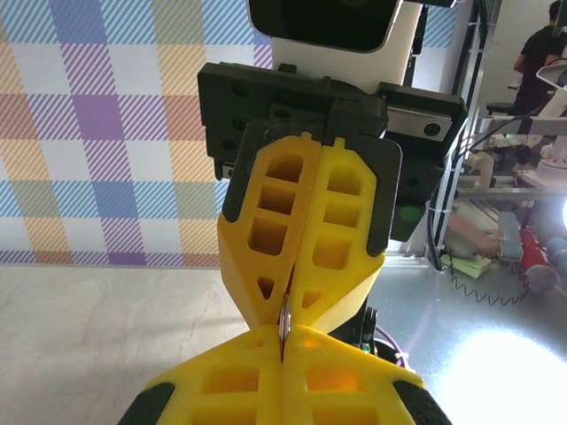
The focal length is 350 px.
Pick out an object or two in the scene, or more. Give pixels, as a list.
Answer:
- keyring (283, 319)

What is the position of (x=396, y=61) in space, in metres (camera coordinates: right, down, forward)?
(0.044, -0.056, 0.128)

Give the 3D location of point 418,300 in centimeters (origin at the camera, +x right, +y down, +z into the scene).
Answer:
(26.1, 16.2, 64.4)

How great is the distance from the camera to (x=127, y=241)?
0.799m

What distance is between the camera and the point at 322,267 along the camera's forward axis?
0.109 metres

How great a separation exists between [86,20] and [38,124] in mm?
229

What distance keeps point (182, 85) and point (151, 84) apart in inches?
2.38

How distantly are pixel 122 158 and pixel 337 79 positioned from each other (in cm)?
67.4

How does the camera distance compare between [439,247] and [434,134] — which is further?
[439,247]

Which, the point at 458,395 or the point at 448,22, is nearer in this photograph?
the point at 458,395

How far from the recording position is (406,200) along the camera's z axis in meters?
0.152

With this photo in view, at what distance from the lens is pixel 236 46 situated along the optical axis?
62.2cm

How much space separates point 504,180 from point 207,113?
1.282 meters

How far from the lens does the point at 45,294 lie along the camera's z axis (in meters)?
0.648

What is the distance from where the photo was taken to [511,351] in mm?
534

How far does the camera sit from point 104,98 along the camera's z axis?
664 mm

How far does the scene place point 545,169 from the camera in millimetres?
1111

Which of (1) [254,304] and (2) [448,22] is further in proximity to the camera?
(2) [448,22]
